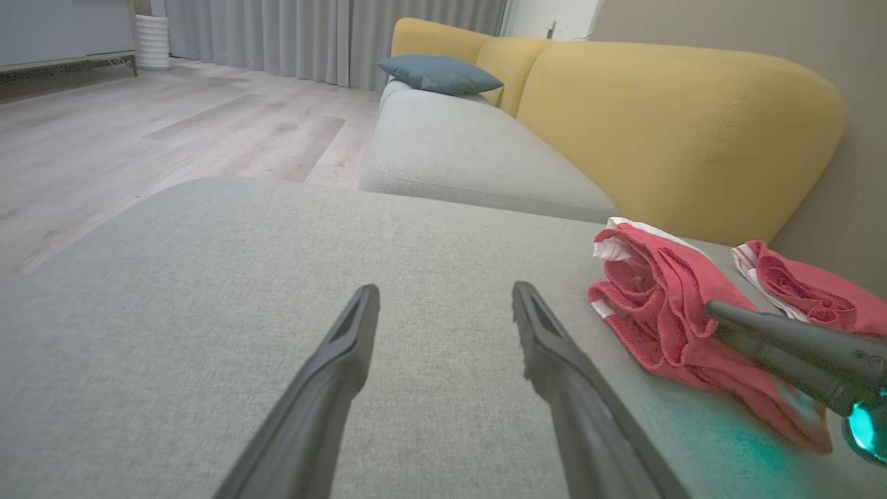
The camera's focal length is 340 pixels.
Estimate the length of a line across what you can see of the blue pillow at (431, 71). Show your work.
Actual size ~ 63.8 cm
Endpoints: (379, 62), (502, 85)
Apparent size = sqrt((502 - 379)**2 + (85 - 62)**2) = 125 px
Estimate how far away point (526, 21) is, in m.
2.494
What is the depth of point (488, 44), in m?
2.304
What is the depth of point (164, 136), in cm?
142.9
